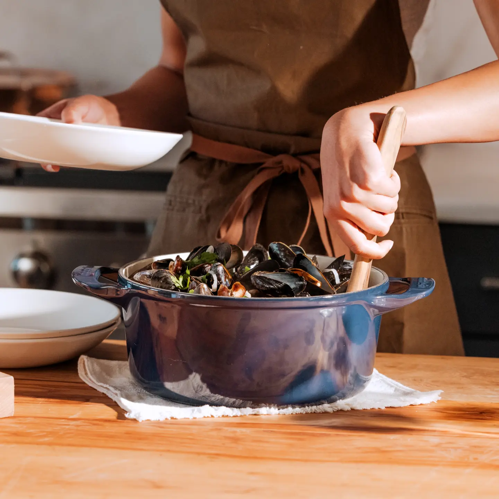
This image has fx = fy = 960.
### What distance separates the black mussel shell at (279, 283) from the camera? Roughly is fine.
Its depth is about 93 cm.

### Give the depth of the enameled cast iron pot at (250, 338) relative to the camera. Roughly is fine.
Roughly 87 cm from the viewpoint.

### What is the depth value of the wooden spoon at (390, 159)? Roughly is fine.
Maybe 93 cm.

